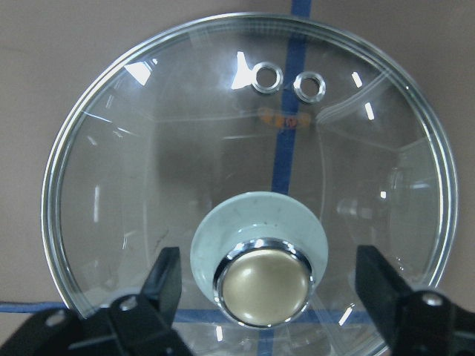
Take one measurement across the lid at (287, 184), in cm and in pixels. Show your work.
Actual size ~ 24.2 cm
Edges: (44, 184), (455, 184)
Size in the image = 455 - 44 = 411 px
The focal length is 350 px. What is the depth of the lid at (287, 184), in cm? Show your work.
Distance from the camera = focal length * actual size / size in the image = 350 * 24.2 / 411 = 20.6 cm
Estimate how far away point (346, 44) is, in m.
0.186
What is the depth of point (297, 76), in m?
0.189
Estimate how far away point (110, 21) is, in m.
0.176
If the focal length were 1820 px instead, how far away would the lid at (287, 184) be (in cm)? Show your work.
Distance from the camera = focal length * actual size / size in the image = 1820 * 24.2 / 411 = 107.2 cm
